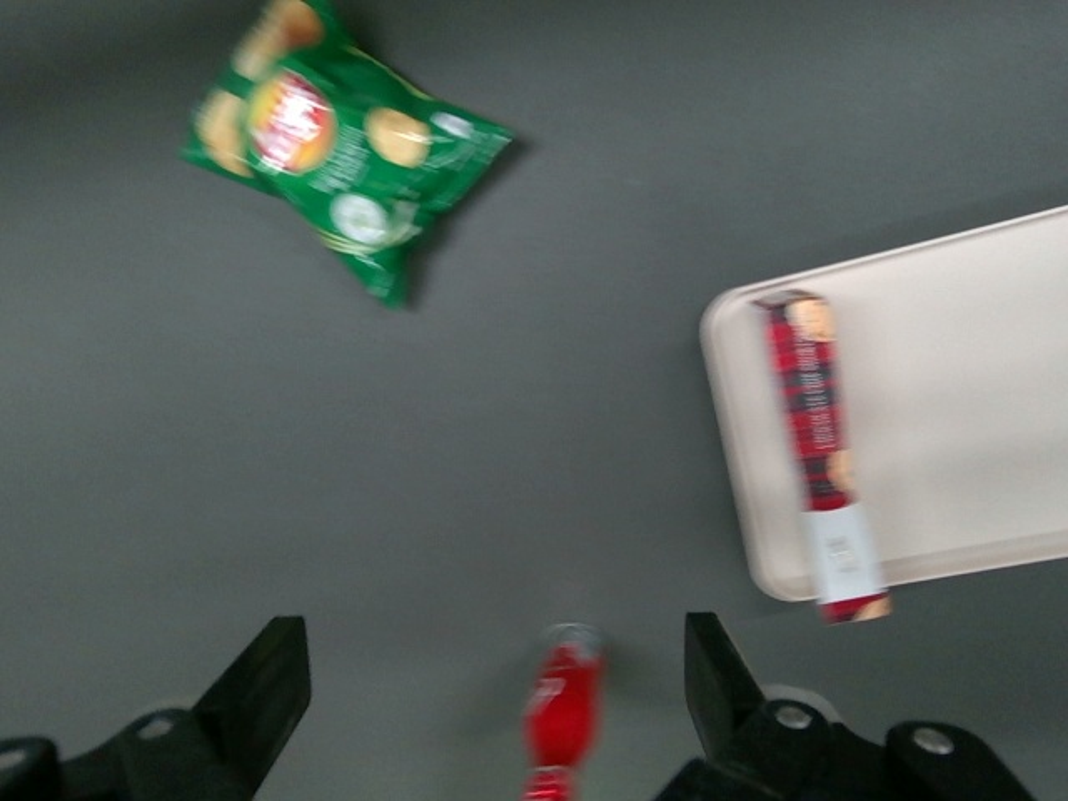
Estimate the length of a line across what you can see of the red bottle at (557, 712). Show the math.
True span ≈ 5.6 cm
Edge pixels: (527, 709), (598, 718)
Apparent span = √((598 − 527)² + (718 − 709)²) = 72 px
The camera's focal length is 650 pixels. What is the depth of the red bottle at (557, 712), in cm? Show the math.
Depth = focal length × true span ÷ apparent span = 650 × 5.6 ÷ 72 = 50.6 cm
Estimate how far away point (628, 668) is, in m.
0.579
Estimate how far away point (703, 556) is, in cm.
55.0
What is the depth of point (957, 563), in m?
0.521
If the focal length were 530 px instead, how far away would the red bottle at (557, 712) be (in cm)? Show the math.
Depth = focal length × true span ÷ apparent span = 530 × 5.6 ÷ 72 = 41.2 cm
